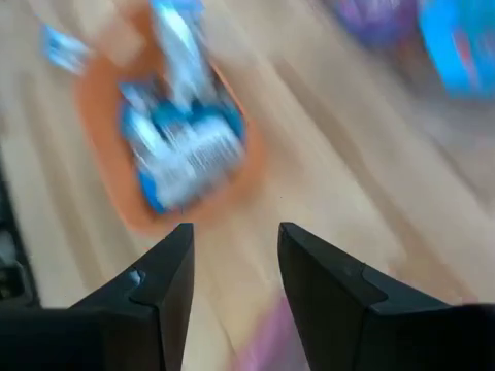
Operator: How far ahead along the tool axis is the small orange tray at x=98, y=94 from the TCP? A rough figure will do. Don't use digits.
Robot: Eighteen centimetres
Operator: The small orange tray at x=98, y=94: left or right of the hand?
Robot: Left
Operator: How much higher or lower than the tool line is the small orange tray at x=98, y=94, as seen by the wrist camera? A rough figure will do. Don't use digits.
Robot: Three centimetres up
